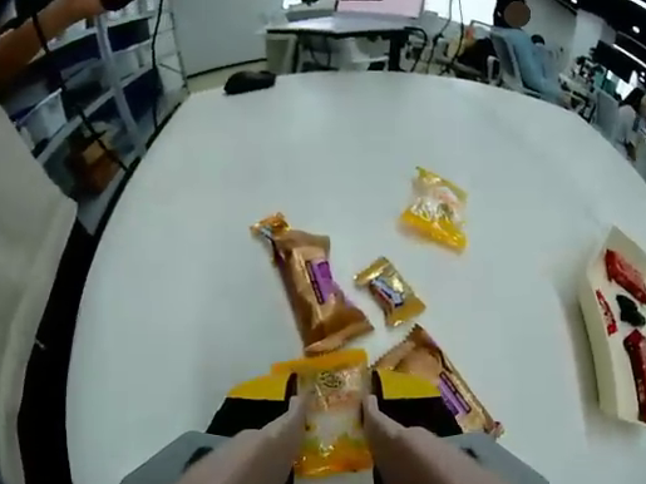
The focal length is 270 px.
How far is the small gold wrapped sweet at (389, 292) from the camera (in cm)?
17.1
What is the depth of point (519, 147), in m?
0.29
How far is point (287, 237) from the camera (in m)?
0.17
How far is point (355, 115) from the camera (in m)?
0.31
